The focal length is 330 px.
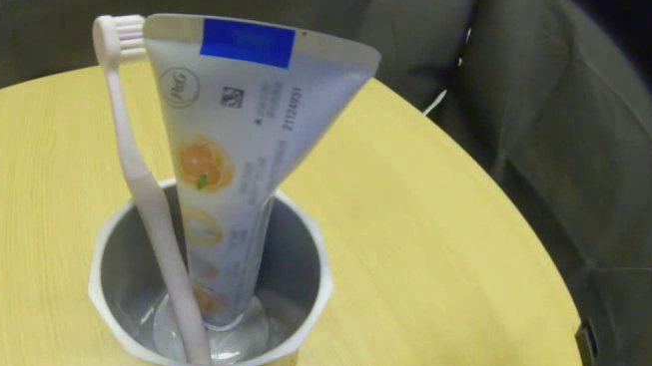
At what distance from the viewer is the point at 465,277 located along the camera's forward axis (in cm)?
30.7

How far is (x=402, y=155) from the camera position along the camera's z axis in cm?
43.3

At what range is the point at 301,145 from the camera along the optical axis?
0.255ft

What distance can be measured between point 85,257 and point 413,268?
281 mm

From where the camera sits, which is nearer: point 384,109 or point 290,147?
point 290,147

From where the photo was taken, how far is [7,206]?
174 mm

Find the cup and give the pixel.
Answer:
[298, 271]

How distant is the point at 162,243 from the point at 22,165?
10.39 inches

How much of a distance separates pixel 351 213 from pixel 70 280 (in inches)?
9.87

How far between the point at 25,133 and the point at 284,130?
0.372 meters

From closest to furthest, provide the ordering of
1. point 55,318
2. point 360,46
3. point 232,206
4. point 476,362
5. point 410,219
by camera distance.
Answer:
1. point 360,46
2. point 232,206
3. point 55,318
4. point 476,362
5. point 410,219

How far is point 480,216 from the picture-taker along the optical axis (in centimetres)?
40.3

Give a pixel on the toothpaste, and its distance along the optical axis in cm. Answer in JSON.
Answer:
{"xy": [242, 154], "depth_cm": 7.5}

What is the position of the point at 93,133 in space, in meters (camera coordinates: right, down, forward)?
(-0.239, -0.077, 0.277)

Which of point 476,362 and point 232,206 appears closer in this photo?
point 232,206

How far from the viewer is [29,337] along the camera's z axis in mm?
114

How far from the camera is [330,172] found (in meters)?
0.344

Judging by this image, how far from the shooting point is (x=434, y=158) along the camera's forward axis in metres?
0.466

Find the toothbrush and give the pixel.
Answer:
(147, 183)

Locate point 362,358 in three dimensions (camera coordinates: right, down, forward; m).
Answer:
(0.036, 0.138, 0.200)
